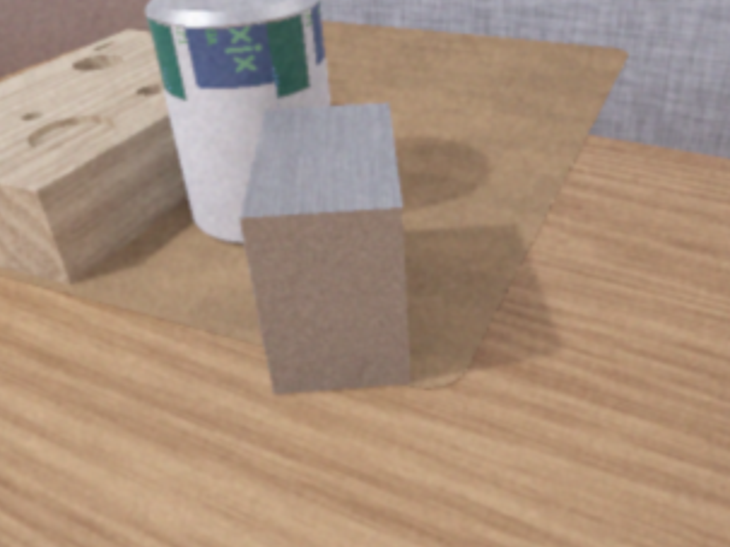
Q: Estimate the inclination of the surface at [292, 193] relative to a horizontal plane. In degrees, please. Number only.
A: 0
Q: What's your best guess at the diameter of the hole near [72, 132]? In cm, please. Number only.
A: 4.0
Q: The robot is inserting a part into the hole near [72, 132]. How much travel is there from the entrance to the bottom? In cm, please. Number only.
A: 0.4
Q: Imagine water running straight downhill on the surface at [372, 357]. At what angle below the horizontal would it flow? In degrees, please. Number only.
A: 90
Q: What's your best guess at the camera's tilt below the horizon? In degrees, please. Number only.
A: 35
